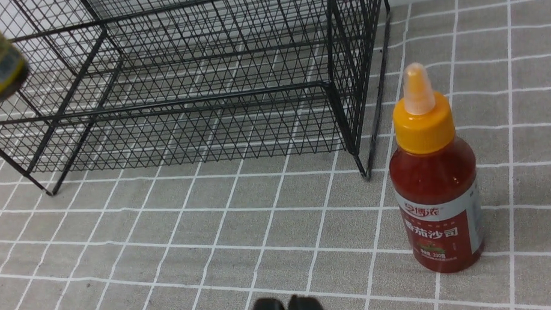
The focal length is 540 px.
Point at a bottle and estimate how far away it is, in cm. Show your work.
Pixel: (434, 158)
Endpoints: (389, 172), (475, 163)
Size in the image = √((475 - 389)² + (172 - 163)²) = 86 px
Real size ≈ 5.0 cm
Distance from the camera = focal length × real size / size in the image = 540 × 5.0 / 86 = 31.4 cm
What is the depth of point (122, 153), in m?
0.640
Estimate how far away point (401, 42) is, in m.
0.562
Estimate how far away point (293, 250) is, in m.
0.461
